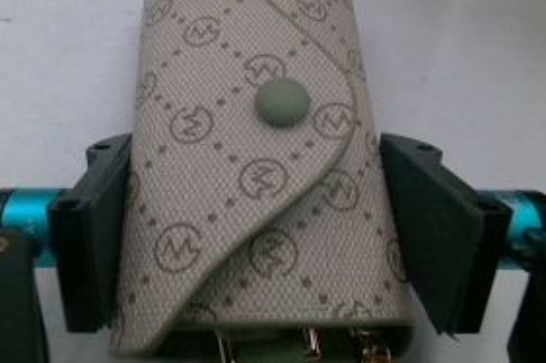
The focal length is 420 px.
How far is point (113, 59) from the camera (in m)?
0.134
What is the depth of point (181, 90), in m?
0.087
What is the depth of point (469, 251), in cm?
6.7
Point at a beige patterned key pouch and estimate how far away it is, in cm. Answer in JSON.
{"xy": [247, 150], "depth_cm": 7.9}
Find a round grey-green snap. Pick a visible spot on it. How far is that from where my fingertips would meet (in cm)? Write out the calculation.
Where the fingertips would meet: at (257, 189), depth ≈ 11.4 cm
Round grey-green snap: at (280, 103), depth ≈ 7.9 cm
Ahead = object depth - fingertip depth = 7.9 - 11.4 = -3.5 cm
Right of the fingertips ≈ 0.1 cm
Down from the fingertips ≈ -1.8 cm
Total distance = √(ahead² + right² + down²) = √((-3.5)² + 0.1² + (-1.8)²) = 3.9 cm
